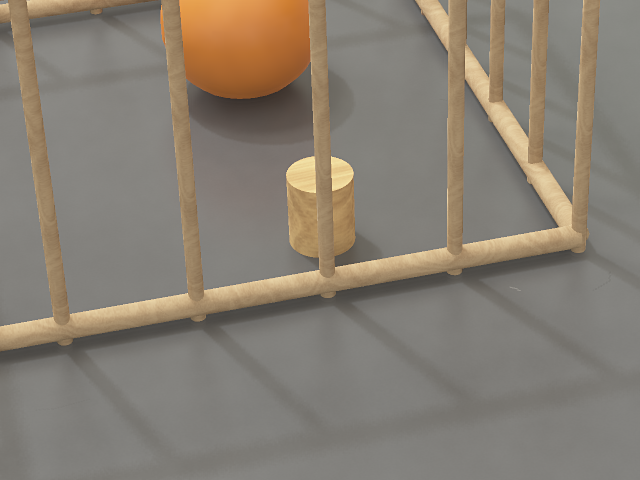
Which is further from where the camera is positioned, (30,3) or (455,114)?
(30,3)

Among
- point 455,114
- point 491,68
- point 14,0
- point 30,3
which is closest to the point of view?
point 14,0

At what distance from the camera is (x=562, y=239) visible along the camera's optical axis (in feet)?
2.43

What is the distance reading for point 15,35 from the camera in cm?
63.5

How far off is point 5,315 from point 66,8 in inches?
9.28

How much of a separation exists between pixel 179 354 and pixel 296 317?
48 millimetres

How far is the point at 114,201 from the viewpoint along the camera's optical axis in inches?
31.08

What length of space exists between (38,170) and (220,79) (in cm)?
17.4

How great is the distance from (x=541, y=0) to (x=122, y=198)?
0.19 meters

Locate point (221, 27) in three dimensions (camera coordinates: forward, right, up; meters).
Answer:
(0.810, -0.042, 0.091)

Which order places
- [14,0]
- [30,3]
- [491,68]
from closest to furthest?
1. [14,0]
2. [491,68]
3. [30,3]

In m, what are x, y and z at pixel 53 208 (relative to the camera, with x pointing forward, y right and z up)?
(0.677, -0.095, 0.011)

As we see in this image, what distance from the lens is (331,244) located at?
0.72m

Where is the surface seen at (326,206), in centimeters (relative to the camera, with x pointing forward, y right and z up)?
(70.5, 0.2, 1.2)

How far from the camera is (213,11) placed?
81.0cm

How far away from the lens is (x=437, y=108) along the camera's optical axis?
841mm

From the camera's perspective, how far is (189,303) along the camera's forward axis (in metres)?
0.71

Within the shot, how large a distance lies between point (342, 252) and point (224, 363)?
0.08 metres

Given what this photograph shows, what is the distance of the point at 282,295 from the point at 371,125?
136 millimetres

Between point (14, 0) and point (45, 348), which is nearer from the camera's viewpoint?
point (14, 0)

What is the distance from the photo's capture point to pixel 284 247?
758mm

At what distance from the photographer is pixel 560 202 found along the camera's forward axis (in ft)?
2.49

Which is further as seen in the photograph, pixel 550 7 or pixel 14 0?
pixel 550 7
